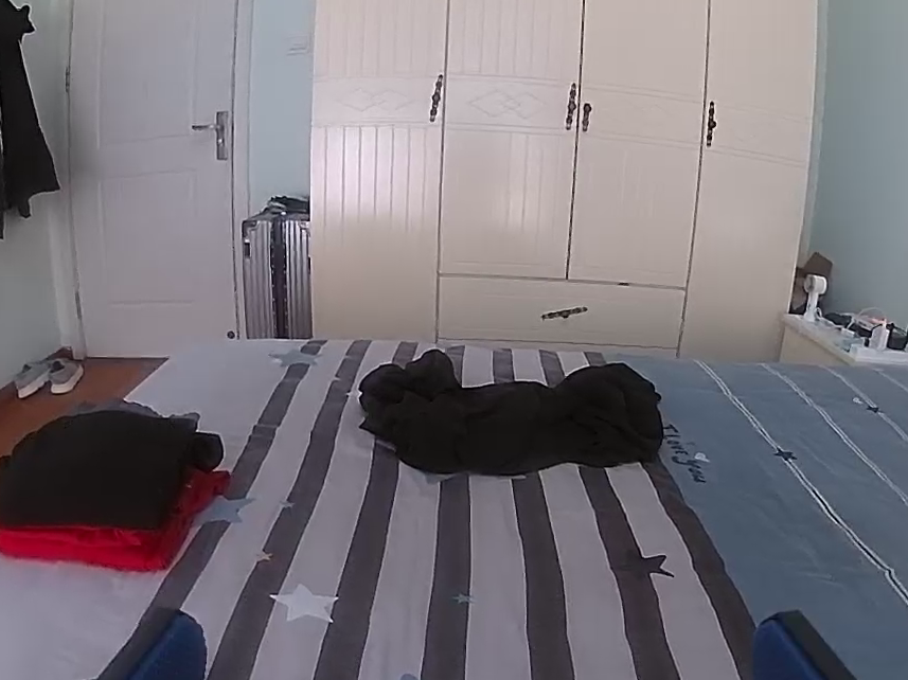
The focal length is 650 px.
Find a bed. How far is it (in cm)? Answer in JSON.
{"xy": [867, 489], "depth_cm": 92.2}
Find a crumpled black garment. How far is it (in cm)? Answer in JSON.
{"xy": [510, 426], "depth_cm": 99.7}
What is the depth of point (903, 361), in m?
1.54
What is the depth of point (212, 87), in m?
2.13
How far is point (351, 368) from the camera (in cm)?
126.8
